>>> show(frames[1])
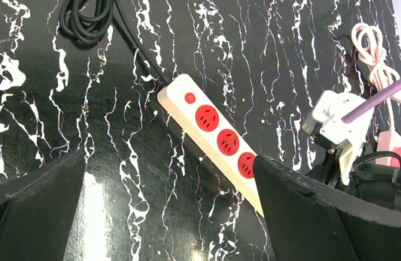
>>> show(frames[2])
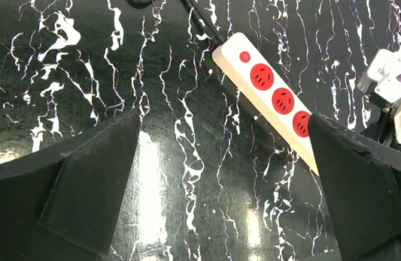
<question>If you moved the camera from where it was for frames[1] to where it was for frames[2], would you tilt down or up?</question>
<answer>Down.</answer>
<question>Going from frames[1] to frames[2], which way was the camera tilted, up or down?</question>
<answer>Down.</answer>
